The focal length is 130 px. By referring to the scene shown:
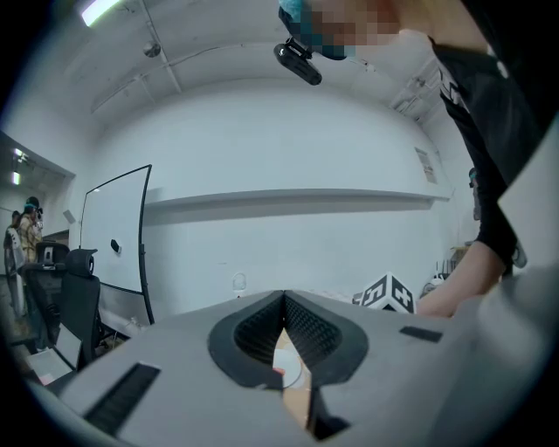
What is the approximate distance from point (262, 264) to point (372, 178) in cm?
113.5

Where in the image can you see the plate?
(293, 373)

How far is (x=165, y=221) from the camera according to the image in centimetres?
90.3

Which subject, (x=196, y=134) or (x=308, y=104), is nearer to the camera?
(x=196, y=134)

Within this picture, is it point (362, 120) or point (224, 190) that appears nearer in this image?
point (224, 190)

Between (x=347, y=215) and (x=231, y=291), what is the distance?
1.087 m

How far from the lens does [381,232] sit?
103.1 cm

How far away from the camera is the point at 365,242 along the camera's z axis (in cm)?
100.5

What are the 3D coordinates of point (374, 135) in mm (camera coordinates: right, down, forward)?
(984, -925, 1044)

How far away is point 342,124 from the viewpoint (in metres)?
1.017

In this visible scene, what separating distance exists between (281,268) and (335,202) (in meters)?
0.678

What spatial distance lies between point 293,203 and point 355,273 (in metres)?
0.768

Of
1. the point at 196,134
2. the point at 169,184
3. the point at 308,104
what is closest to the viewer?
the point at 169,184

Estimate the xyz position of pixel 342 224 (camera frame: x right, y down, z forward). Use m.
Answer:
(0.512, 0.005, 1.009)

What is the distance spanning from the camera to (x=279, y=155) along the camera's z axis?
89.9cm

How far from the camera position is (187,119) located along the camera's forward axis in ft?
2.944

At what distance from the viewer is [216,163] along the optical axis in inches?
33.57

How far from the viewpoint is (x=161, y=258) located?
2.816ft
